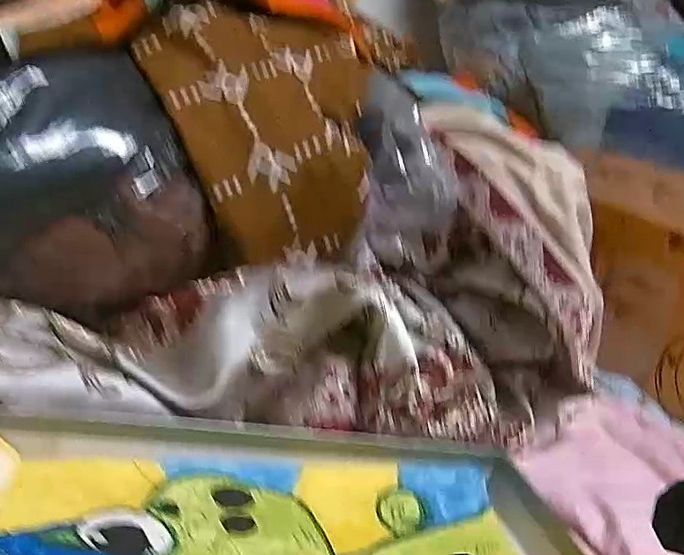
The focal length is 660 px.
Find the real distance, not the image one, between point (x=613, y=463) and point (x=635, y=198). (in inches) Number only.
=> 16.1
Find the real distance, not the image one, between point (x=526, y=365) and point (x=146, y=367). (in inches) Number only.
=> 12.8
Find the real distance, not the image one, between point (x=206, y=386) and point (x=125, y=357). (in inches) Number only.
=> 2.3
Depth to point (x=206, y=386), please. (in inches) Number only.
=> 16.8
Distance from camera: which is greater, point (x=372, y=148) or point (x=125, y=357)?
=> point (x=372, y=148)
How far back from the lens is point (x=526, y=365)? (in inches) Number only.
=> 22.3
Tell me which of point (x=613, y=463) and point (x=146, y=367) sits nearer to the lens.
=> point (x=146, y=367)
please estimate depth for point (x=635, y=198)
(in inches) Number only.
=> 32.3
